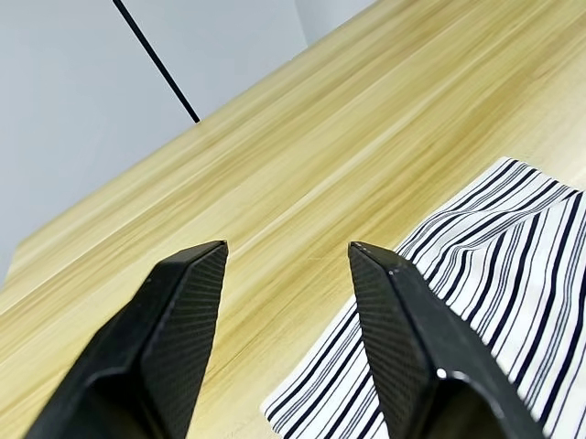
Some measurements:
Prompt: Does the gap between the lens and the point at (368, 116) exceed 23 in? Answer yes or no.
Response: No

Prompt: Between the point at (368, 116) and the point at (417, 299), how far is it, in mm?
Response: Estimated: 449 mm.

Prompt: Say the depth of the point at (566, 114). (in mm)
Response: Looks like 295 mm.

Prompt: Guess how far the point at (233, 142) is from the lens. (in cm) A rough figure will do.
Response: That's 59 cm.

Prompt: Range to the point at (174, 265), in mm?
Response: Depth: 72 mm.

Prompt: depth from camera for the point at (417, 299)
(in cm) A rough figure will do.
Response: The camera is 6 cm from the point at (417, 299).

